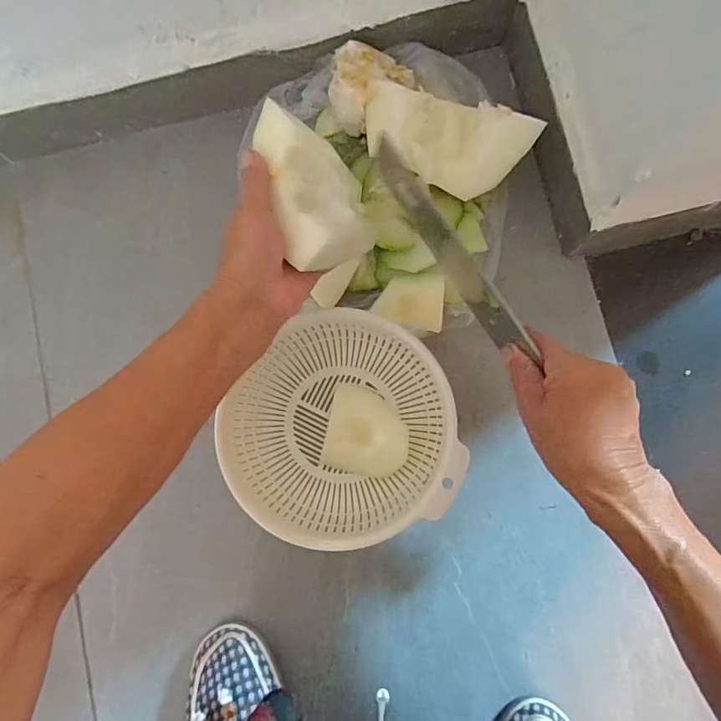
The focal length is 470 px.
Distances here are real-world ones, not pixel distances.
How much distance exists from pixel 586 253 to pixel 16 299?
632mm

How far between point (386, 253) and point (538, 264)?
17.7 cm

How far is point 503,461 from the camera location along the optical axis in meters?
0.483

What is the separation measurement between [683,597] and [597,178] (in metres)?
0.344

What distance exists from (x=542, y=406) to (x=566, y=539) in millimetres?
226

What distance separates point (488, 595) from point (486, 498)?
0.095 meters

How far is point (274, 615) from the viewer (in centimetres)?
47.8

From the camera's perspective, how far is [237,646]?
1.459 ft

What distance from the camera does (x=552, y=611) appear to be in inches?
18.45

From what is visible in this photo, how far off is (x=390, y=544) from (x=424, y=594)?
5.8 centimetres

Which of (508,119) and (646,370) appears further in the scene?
(646,370)

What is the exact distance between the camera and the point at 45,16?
41.2 cm

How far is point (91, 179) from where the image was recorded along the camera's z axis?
537 mm

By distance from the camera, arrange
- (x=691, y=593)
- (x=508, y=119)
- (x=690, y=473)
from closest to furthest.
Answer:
(x=691, y=593)
(x=508, y=119)
(x=690, y=473)

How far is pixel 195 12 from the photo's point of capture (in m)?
0.439

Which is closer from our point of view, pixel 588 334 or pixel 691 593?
pixel 691 593

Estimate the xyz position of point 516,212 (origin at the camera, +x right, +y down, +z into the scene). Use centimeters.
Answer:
(17.5, -16.6, 53.0)

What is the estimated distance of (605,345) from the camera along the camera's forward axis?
0.500 m

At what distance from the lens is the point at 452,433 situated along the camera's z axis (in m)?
0.412

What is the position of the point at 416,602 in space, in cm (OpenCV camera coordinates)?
(5.6, 24.3, 47.2)

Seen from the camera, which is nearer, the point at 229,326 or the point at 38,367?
the point at 229,326

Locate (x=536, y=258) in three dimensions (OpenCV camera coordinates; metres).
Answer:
(0.197, -0.115, 0.528)

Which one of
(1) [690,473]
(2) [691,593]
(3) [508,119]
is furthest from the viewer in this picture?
(1) [690,473]
